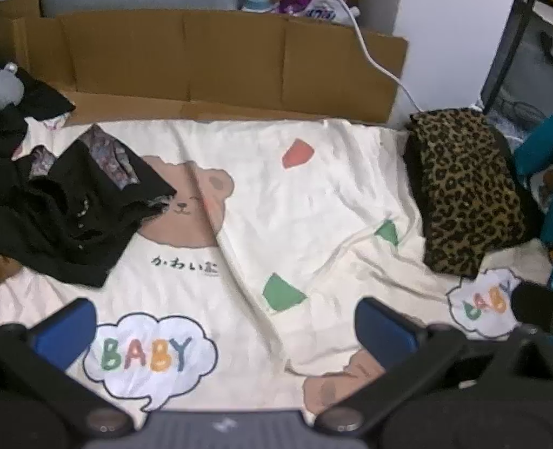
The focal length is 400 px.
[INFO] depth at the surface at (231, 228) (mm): 646
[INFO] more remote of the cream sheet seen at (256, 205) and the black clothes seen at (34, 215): cream sheet
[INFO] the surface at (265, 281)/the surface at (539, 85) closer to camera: surface at (265, 281)
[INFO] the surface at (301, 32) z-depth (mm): 715
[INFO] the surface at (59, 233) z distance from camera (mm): 539
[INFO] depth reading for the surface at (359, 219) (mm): 684
